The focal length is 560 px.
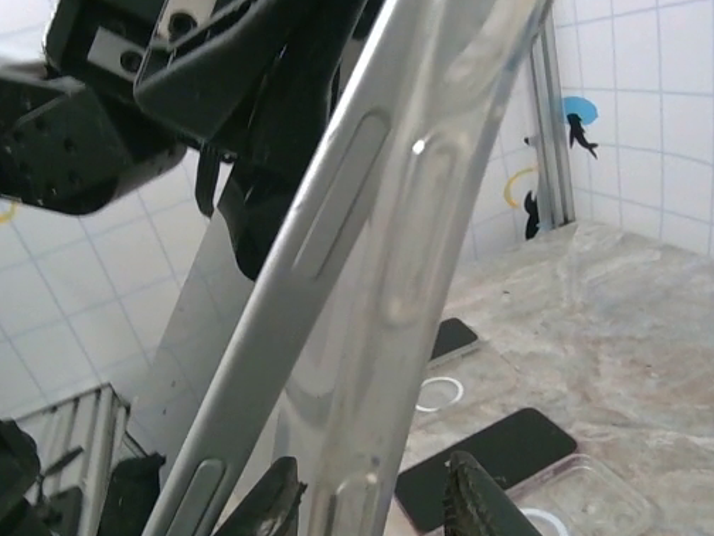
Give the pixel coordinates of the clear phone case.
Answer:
(386, 265)

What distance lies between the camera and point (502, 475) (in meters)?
0.43

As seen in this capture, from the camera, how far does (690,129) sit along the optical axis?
2.091 feet

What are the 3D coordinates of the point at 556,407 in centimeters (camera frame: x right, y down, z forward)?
(17.9, 12.5, 49.2)

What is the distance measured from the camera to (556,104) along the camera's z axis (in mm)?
829

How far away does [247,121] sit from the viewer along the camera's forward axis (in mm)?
141

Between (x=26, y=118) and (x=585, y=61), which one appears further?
(x=585, y=61)

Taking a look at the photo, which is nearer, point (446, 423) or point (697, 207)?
point (446, 423)

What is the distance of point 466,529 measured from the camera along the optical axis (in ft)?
0.23

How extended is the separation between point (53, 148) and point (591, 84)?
727mm

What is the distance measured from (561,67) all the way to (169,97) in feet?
2.62

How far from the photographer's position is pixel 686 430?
43.0 centimetres

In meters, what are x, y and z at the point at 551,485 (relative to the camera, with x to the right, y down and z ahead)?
(0.149, 0.166, 0.417)

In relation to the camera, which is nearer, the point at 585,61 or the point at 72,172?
the point at 72,172

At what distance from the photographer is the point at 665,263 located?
672 millimetres

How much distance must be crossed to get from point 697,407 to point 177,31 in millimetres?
485

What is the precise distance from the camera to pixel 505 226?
2.951ft

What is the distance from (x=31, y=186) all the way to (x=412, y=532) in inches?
13.54
